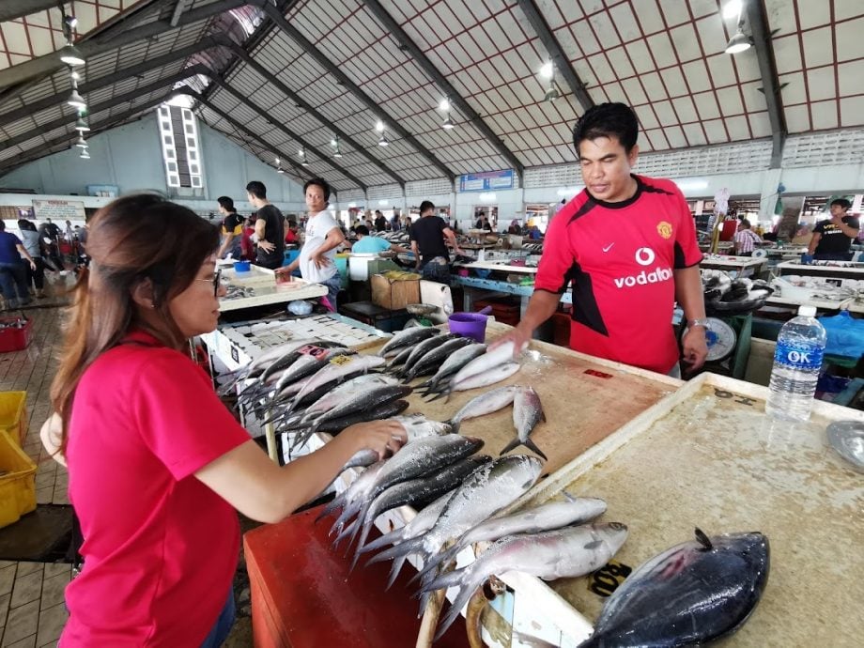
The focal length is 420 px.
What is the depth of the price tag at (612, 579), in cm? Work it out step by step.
Edges: (592, 593), (622, 563)
Actual size: about 8.3 cm
Size in the image = sqrt((622 - 592)^2 + (593 - 563)^2) = 42 px
Depth = focal length * actual size / size in the image = 420 * 8.3 / 42 = 83.0 cm
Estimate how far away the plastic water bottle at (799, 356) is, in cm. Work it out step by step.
Edges: (808, 306), (786, 419)
Actual size: about 37.6 cm
Size in the image = sqrt((808 - 786)^2 + (419 - 306)^2) = 115 px
Depth = focal length * actual size / size in the image = 420 * 37.6 / 115 = 137.3 cm
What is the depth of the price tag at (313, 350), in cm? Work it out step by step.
Edges: (298, 350), (324, 355)
Actual size: about 13.4 cm
Size in the image = sqrt((324 - 298)^2 + (355 - 350)^2) = 26 px
Depth = focal length * actual size / size in the image = 420 * 13.4 / 26 = 216.5 cm
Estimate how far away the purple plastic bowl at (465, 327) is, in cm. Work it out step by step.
Edges: (448, 327), (486, 327)
Actual size: about 20.1 cm
Size in the image = 486 - 448 = 38 px
Depth = focal length * actual size / size in the image = 420 * 20.1 / 38 = 222.2 cm
